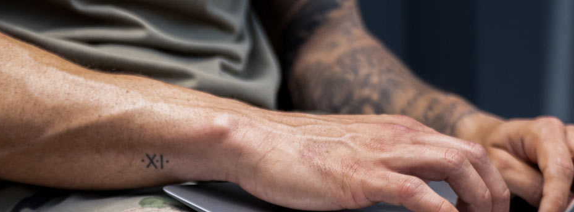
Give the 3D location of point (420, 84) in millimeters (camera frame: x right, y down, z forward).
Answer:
(199, -33, 1081)

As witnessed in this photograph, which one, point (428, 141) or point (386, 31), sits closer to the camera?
point (428, 141)

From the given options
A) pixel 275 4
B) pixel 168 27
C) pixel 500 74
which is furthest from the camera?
pixel 500 74

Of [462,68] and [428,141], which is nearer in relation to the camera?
[428,141]

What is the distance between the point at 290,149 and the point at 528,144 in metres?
0.30

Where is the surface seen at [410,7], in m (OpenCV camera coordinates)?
(0.30, -0.24, 1.76)

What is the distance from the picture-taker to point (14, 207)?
26.4 inches

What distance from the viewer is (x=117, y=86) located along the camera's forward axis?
0.64m

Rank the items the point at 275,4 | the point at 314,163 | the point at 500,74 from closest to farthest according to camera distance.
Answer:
1. the point at 314,163
2. the point at 275,4
3. the point at 500,74

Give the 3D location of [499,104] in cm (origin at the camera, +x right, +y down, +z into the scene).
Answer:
(45, 0, 155)

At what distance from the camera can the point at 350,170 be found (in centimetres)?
56

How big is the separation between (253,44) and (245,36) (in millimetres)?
56

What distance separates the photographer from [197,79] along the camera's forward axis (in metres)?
0.82

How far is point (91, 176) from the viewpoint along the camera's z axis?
2.08ft

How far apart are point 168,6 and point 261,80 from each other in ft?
0.54

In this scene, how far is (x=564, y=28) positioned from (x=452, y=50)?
28 centimetres

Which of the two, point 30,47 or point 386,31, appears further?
point 386,31

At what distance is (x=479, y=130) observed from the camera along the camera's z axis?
889 millimetres

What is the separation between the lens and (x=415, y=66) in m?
1.77

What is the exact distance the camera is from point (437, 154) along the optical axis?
561 millimetres

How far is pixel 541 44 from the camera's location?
145cm

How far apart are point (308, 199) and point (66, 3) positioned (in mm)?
386

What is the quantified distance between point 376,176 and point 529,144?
0.91 ft
